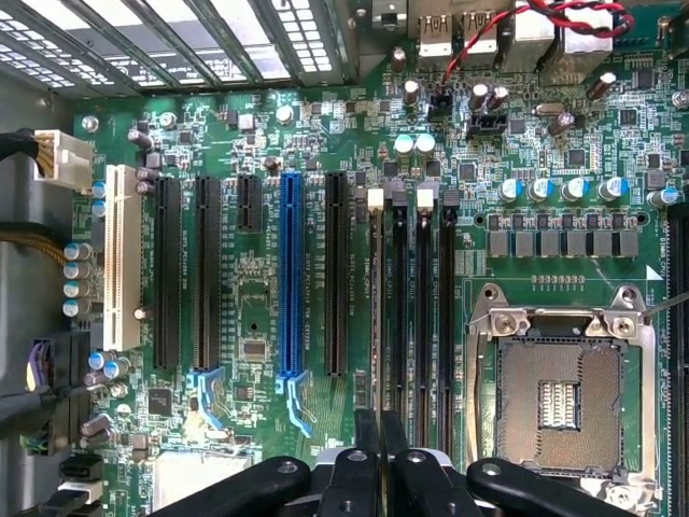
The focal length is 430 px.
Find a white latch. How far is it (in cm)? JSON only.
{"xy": [376, 197], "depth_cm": 17.6}
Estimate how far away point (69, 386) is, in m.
0.196
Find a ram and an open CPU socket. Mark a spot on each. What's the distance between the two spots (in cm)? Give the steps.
Ram: pixel (377, 324), depth ≈ 19.0 cm
Open CPU socket: pixel (560, 400), depth ≈ 18.1 cm
Gap in the image plane ≈ 8.4 cm
Depth gap = 19.0 - 18.1 = 0.9 cm
Total distance = sqrt(gap in the image plane^2 + depth gap^2) = sqrt(8.4^2 + 0.9^2) = 8.4 cm
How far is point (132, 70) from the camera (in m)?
0.186
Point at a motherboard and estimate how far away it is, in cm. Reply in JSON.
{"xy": [253, 357], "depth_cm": 20.1}
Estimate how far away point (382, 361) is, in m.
0.191
